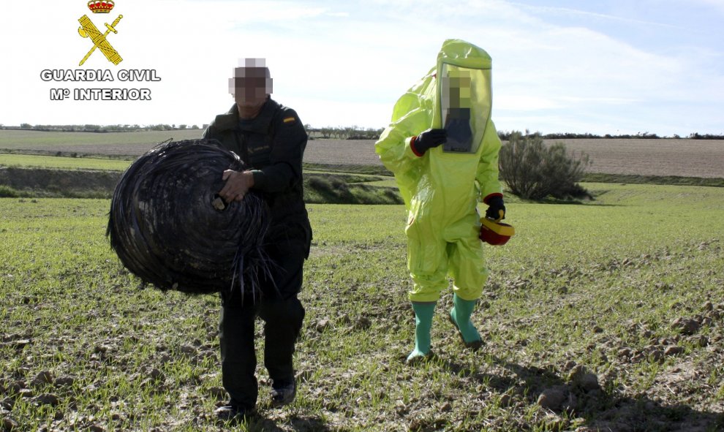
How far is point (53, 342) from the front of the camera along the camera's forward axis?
5.11m

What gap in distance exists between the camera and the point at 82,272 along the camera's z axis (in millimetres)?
8117

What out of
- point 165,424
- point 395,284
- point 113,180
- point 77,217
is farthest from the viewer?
point 113,180

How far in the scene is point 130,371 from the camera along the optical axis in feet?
14.9

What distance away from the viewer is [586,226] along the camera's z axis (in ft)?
62.8

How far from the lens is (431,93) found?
5059mm

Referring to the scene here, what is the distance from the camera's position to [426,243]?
4953 millimetres

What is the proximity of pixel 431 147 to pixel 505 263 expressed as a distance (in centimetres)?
590

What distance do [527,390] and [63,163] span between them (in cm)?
3623

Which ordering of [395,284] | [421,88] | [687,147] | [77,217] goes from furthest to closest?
[687,147], [77,217], [395,284], [421,88]

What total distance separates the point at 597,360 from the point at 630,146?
75.1 m

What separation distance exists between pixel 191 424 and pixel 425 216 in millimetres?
2212

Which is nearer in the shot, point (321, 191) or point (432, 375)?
point (432, 375)

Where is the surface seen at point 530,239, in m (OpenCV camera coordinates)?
(3.79, 0.53, 14.47)

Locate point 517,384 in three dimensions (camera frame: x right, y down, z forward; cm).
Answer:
(108, 117, 447)

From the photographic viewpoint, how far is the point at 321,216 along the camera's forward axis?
70.1 ft

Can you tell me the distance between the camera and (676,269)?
945cm

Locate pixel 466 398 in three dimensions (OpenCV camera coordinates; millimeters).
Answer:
(679, 1187, 4191)

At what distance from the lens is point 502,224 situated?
4.91 meters

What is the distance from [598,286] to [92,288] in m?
6.11

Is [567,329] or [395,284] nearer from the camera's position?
[567,329]

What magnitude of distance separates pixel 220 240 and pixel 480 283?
7.68 ft

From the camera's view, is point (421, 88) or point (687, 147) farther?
point (687, 147)
